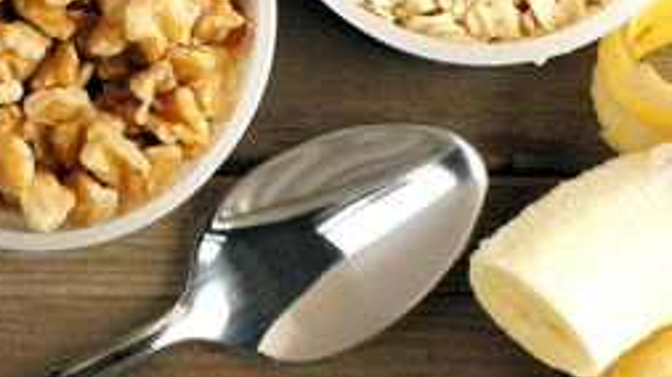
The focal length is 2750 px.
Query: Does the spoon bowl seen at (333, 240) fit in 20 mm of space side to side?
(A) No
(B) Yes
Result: A
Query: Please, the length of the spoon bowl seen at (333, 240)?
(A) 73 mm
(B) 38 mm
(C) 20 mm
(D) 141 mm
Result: A
